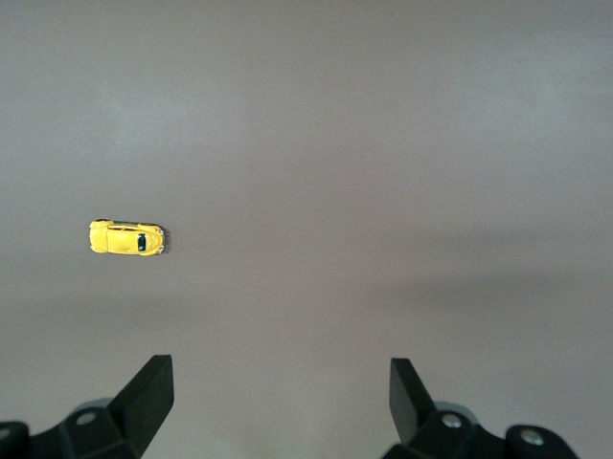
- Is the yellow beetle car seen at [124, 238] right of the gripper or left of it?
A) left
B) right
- A)
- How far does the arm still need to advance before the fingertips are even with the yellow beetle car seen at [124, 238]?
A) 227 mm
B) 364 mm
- B)
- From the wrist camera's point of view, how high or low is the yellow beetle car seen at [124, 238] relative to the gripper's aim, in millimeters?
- up: 7 mm
